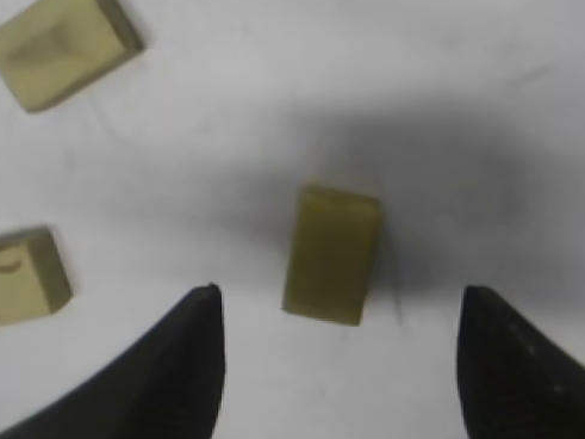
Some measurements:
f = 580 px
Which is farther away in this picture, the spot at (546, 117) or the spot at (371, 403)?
the spot at (371, 403)
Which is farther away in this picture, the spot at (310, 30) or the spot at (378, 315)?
the spot at (378, 315)
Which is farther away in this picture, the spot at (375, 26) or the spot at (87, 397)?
the spot at (375, 26)
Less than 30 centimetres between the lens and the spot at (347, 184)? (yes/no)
yes
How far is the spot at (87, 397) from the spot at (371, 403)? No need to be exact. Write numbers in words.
eleven centimetres
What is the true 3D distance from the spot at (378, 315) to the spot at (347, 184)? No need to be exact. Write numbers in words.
four centimetres
